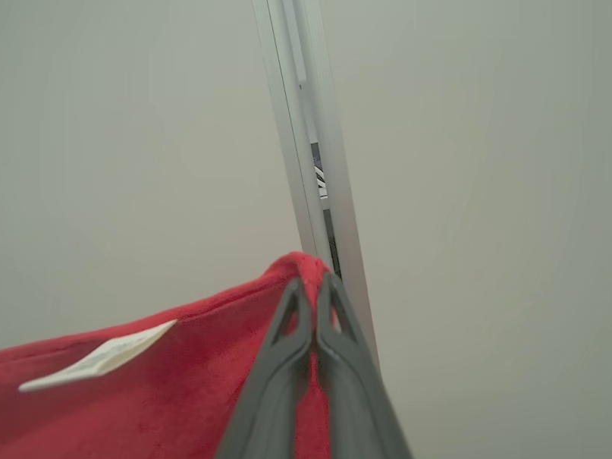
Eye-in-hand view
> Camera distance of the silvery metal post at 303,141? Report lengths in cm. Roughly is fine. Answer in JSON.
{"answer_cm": 49}
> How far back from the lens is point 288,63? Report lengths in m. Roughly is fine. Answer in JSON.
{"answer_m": 0.48}
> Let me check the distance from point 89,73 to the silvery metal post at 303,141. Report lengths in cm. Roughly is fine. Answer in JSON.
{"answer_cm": 32}
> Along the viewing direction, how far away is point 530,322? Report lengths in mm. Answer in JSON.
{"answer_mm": 448}
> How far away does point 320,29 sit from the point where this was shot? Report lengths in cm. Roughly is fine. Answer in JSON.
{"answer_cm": 46}
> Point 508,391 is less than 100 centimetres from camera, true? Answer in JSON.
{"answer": true}
